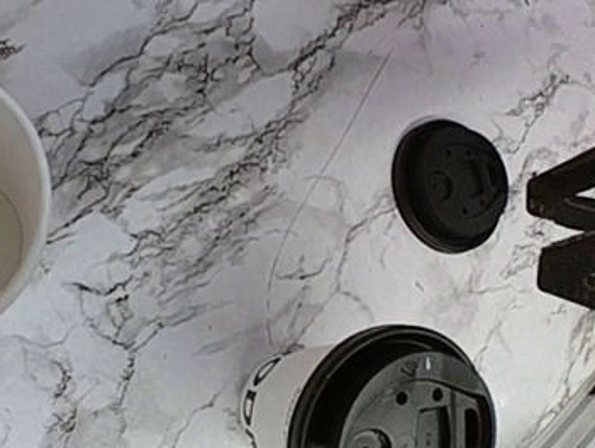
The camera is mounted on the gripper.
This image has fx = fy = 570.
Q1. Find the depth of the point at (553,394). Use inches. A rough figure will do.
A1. 15

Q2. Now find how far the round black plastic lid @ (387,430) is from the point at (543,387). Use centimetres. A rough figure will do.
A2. 25

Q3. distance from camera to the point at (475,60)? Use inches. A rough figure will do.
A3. 16

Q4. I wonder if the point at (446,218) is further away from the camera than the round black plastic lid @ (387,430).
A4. yes

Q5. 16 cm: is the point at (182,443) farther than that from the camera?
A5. yes

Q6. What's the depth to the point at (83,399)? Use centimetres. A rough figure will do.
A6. 27

